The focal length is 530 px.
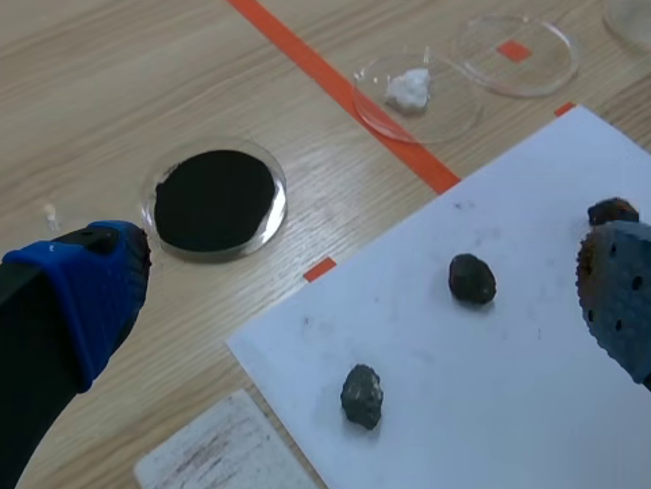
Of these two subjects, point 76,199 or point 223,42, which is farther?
point 223,42

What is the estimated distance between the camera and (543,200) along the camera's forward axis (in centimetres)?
32.8

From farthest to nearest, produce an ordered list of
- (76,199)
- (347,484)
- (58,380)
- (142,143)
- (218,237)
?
(142,143), (76,199), (218,237), (347,484), (58,380)

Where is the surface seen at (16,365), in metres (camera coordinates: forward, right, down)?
(0.076, -0.045, 0.018)

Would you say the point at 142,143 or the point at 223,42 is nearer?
the point at 142,143

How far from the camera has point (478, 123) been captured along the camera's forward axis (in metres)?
0.363

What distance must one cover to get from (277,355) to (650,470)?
0.183m

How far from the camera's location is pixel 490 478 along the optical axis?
0.790 ft

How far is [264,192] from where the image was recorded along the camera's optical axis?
1.059 ft

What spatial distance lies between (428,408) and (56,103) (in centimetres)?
32.1

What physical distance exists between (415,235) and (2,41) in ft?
1.166

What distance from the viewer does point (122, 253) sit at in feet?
0.321

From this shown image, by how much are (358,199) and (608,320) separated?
235mm

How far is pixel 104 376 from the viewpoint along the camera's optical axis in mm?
265

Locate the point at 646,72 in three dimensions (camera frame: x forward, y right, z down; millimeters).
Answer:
(394, 237, -128)

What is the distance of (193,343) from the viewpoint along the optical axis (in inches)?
10.84

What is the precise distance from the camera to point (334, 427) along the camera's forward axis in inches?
9.95

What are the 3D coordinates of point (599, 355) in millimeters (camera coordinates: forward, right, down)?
(274, 141, 58)

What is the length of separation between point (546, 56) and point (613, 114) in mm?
70

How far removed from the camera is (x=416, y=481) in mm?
240

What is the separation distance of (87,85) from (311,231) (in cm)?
20.7

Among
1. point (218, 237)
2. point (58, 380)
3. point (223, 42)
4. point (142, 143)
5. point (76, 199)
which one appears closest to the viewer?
point (58, 380)

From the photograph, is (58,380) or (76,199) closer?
(58,380)
